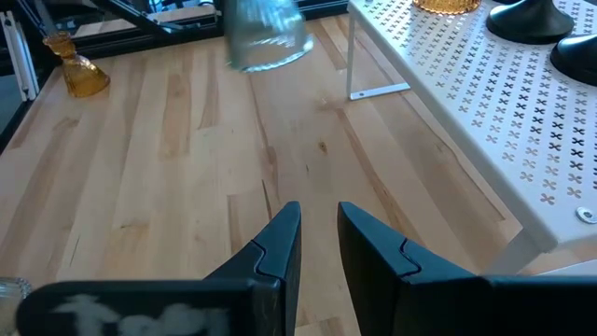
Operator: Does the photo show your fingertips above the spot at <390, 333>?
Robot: yes
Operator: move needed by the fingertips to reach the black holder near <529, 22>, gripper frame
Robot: 19.5 cm to the right, then 8.2 cm up, then 19.9 cm forward
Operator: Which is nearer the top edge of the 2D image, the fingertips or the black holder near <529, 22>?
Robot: the black holder near <529, 22>
